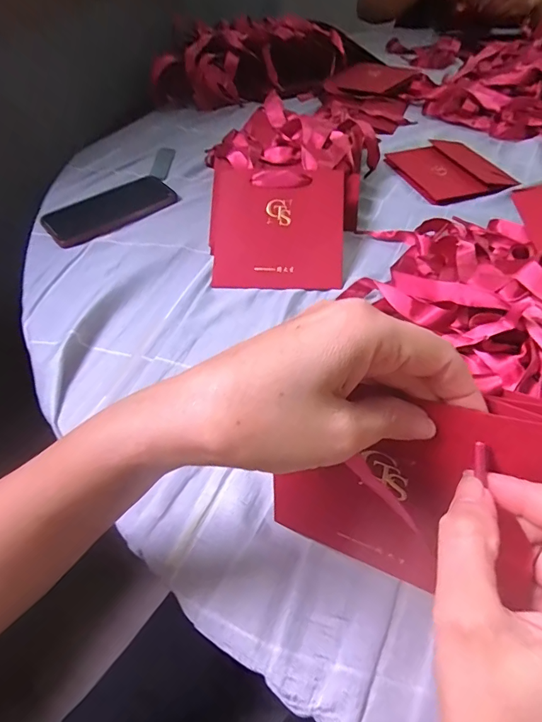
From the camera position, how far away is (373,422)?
155 millimetres

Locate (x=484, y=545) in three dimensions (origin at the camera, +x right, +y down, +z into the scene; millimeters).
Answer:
(76, 66, 146)

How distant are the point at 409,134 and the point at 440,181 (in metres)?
0.152

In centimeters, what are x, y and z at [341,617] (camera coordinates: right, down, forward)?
(4.3, 15.8, 25.3)

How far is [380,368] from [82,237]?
46.7 cm

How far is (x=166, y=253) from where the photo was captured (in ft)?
1.573

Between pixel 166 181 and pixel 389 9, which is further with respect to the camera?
pixel 389 9

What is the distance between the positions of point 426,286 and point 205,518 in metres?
0.282

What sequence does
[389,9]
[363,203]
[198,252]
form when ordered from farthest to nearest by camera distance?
[389,9] → [363,203] → [198,252]

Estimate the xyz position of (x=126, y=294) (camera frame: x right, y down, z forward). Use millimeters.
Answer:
(-152, -70, 433)

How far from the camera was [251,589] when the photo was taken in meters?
0.264

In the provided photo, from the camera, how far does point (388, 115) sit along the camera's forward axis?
0.688 meters

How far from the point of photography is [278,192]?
0.453 m

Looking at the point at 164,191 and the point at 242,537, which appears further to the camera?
the point at 164,191

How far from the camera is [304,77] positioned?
76.1cm

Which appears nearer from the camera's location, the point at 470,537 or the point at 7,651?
the point at 470,537

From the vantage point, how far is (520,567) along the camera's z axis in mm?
170

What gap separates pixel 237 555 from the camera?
0.905ft

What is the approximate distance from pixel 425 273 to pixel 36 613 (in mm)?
992

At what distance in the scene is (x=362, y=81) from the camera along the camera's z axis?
742mm

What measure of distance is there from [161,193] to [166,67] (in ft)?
1.041

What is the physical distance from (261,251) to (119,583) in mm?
861

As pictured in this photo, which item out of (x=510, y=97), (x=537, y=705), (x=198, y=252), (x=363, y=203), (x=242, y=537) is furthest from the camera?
(x=510, y=97)
